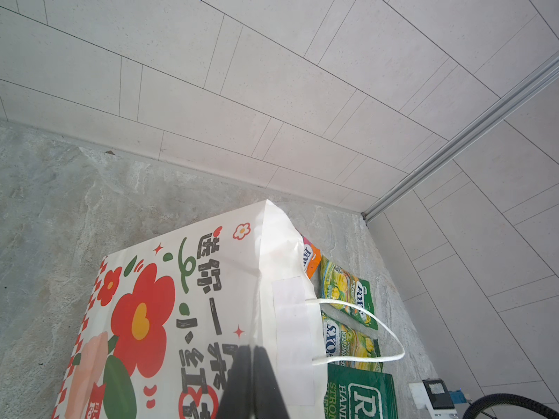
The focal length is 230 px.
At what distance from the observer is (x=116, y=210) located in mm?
432

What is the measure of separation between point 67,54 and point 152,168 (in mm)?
240

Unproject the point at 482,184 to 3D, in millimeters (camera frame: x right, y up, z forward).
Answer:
(572, 63, 763)

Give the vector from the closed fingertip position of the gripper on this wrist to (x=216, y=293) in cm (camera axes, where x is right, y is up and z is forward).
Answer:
(-2.0, 1.4, 3.0)

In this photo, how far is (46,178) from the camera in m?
0.391

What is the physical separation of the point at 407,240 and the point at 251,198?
59.5 centimetres

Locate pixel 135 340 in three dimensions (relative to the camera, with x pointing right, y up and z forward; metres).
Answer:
(-0.093, -0.079, 0.135)

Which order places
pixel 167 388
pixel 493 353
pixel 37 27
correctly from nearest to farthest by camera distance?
pixel 167 388 → pixel 37 27 → pixel 493 353

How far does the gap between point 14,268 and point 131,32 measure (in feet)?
1.364

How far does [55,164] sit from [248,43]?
0.446 meters

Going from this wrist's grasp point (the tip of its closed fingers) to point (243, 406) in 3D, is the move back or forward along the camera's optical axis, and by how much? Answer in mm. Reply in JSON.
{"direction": "back", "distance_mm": 34}

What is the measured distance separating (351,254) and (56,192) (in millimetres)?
771

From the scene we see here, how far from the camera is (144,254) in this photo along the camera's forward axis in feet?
0.584

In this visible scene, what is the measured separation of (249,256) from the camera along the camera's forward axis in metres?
0.122

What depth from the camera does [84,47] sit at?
15.62 inches

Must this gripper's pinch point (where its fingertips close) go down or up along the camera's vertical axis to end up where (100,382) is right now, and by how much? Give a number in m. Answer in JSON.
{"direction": "down", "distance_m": 0.051}

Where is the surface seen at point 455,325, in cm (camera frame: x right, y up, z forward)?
(50.3, -31.6, 73.5)

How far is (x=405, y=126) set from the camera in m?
0.725

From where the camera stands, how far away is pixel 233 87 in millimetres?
519

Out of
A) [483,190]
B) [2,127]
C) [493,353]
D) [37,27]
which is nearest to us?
[37,27]

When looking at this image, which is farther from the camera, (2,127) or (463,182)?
(463,182)

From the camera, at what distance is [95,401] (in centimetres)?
12.8

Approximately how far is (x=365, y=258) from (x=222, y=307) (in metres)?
0.759

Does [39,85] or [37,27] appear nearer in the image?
[37,27]

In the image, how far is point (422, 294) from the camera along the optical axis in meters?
0.821

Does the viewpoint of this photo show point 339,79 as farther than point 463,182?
No

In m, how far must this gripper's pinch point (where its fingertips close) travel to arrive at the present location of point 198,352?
0.035
